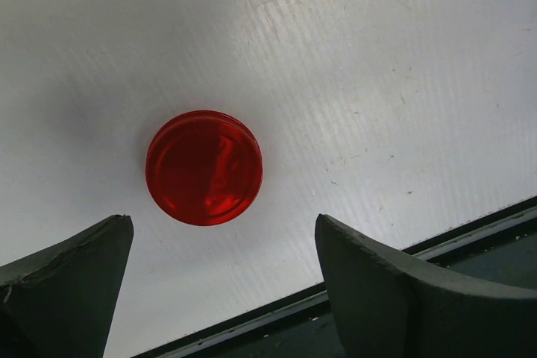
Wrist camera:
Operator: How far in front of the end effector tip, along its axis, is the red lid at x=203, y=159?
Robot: 3.5 cm.
